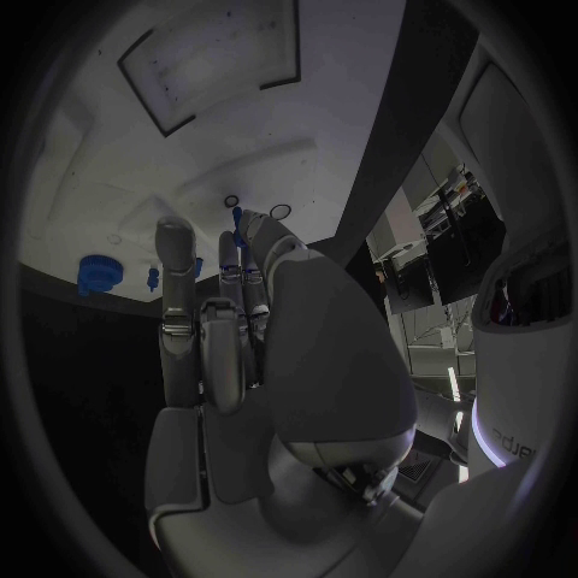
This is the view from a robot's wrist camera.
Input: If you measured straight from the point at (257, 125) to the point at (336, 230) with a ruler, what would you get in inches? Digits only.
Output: 7.6
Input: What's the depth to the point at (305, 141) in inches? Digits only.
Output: 3.8
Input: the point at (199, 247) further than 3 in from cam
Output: Yes
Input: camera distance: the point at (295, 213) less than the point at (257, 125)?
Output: No
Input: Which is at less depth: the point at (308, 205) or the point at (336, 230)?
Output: point at (308, 205)
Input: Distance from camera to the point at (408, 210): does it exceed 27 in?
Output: Yes
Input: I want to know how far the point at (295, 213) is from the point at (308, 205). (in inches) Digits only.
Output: 0.6
